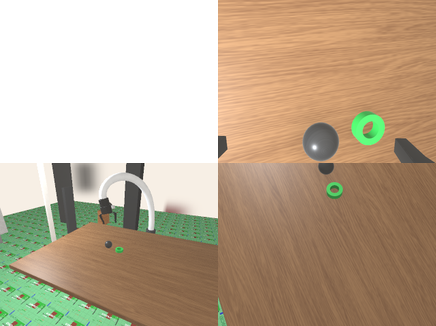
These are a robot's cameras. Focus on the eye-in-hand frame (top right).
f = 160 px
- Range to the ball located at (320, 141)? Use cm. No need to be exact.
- 23 cm
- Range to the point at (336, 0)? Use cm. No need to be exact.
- 26 cm
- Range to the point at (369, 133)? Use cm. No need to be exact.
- 30 cm
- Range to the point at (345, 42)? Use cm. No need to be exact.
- 27 cm
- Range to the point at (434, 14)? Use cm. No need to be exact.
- 31 cm
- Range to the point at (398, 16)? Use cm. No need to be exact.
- 29 cm
